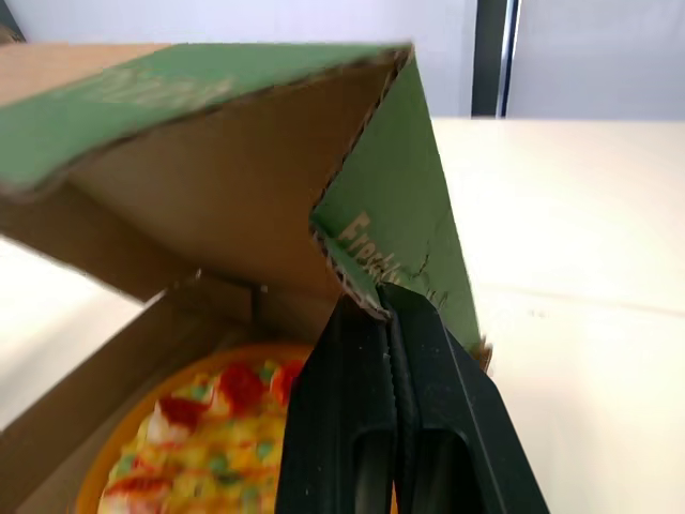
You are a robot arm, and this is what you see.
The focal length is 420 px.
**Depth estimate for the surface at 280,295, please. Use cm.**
around 28.9 centimetres

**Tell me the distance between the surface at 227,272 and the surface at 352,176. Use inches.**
around 9.5 inches

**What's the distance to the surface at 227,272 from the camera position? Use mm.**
around 294 millimetres

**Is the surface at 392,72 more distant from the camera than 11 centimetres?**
no

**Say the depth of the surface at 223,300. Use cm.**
around 31.5 centimetres

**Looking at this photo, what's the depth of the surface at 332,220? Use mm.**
around 71 millimetres

